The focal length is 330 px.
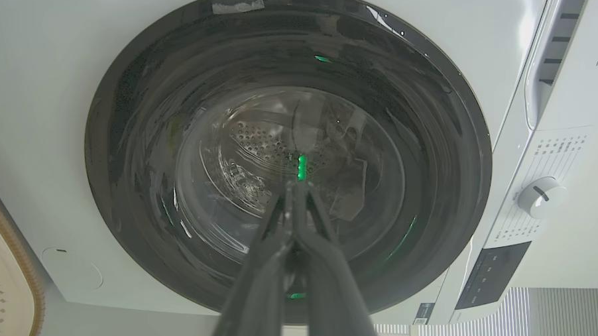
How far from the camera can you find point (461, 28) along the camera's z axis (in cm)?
31.8

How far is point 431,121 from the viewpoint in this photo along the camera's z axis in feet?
1.135

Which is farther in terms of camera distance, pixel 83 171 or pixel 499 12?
pixel 83 171

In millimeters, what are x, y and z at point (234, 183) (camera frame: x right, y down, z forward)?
(-98, 24, 499)

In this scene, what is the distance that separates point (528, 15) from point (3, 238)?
657 mm

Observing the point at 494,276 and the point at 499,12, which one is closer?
the point at 499,12

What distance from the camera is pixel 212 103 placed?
0.365 meters

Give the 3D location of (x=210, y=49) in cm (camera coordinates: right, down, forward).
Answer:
(-8.7, -11.6, 32.0)

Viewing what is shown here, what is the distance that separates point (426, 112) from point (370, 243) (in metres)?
0.224

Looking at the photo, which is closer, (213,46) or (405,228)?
(213,46)

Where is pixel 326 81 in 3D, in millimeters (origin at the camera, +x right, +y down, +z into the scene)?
(29, -90, 340)

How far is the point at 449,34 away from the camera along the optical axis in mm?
320

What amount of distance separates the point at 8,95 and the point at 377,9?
46.0cm

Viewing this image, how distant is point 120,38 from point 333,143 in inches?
10.92

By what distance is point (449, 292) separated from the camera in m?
0.554

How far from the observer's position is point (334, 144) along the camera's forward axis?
44.3cm

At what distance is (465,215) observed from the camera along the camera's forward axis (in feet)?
1.322

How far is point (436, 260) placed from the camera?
442mm

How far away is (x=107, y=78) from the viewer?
0.357 meters

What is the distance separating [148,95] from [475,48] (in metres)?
0.346

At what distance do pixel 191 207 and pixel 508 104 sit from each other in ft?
1.410
